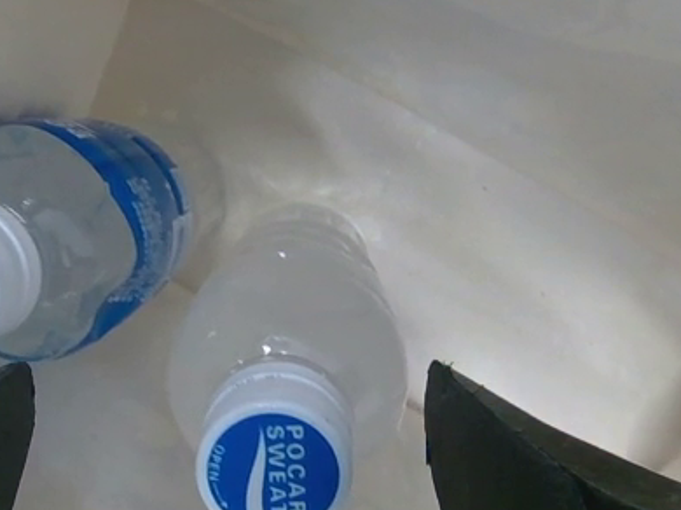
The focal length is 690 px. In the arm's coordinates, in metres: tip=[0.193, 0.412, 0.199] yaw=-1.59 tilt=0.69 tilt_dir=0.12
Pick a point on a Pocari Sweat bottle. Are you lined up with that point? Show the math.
Pocari Sweat bottle: pixel (48, 227)
Where the gripper would land if lowered straight down: (224, 379)
Gap right in the image ≈ -0.040 m
Gap up in the image ≈ 0.032 m
Image right, in the arm's axes = (cos(yaw), sin(yaw)) = (cos(-1.59), sin(-1.59)) = (-0.019, -1.000)
Image up, in the arm's axes = (-sin(yaw), cos(yaw)) = (1.000, -0.019)
Move = gap right * image right + gap up * image up = -0.040 * (-0.019, -1.000) + 0.032 * (1.000, -0.019) = (0.033, 0.039) m
Goal = tip + move = (0.193, 0.412) + (0.033, 0.039) = (0.226, 0.451) m
Length of the move = sqrt(0.033^2 + 0.039^2) = 0.051 m
Lined up (within 0.02 m)? 0.051 >= 0.02, so no
